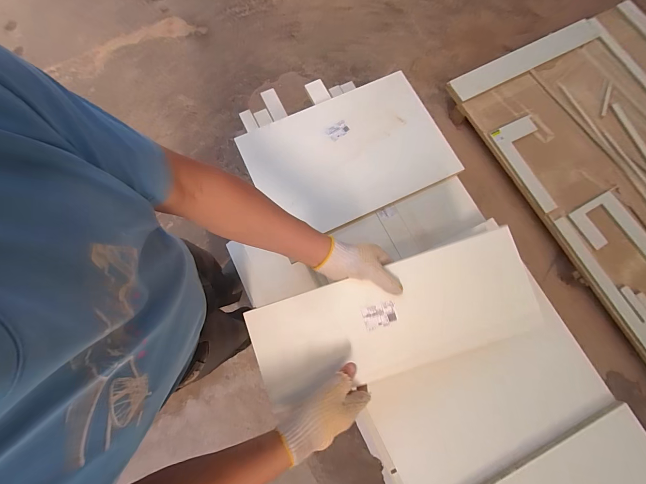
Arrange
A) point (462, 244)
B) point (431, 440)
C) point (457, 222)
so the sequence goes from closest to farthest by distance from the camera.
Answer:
point (462, 244) → point (431, 440) → point (457, 222)

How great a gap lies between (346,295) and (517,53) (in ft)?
5.89

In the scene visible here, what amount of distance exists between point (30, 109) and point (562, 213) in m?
1.70

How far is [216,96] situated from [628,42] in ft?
7.19

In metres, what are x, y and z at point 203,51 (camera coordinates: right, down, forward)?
(-0.705, -1.121, 1.761)

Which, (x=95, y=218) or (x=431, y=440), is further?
(x=431, y=440)

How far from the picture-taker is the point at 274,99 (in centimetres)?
101.7

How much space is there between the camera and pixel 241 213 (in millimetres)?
439

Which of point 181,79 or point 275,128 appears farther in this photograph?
point 181,79

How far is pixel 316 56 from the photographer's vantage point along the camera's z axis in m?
1.77

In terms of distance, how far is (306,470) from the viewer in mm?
1285

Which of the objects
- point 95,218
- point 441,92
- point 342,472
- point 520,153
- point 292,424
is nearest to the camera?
point 95,218

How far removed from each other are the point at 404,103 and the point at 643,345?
136.0 centimetres

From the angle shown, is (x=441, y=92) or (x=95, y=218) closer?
(x=95, y=218)

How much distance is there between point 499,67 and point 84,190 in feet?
6.26

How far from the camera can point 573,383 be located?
57.0 cm

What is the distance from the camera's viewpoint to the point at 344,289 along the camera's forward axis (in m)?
0.52

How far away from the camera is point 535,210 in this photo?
1.37m

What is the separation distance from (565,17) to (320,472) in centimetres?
260.4

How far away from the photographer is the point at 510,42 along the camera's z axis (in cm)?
172.2

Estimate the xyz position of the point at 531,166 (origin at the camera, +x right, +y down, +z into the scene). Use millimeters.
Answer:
(977, -352, 1400)

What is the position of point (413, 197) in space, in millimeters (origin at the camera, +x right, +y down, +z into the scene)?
(216, -106, 717)

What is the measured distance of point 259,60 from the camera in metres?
1.77
